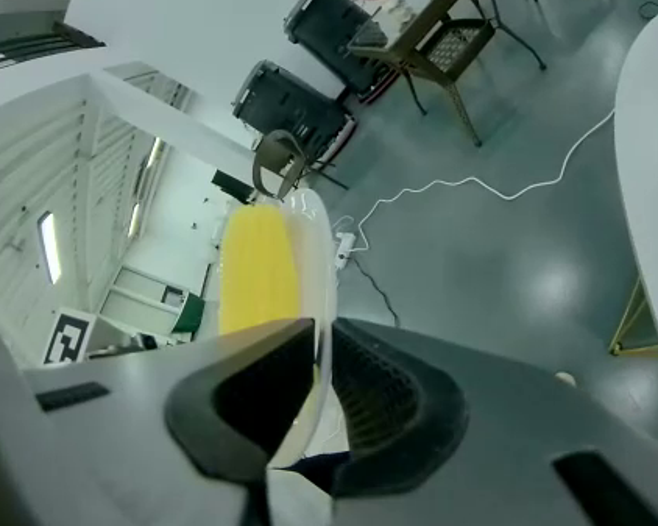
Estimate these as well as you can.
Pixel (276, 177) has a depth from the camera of 1926 mm.
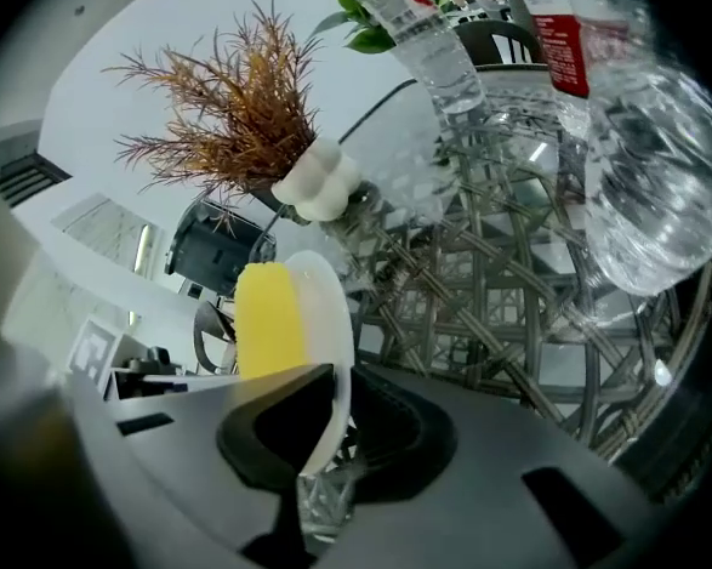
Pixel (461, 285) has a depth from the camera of 114 mm.
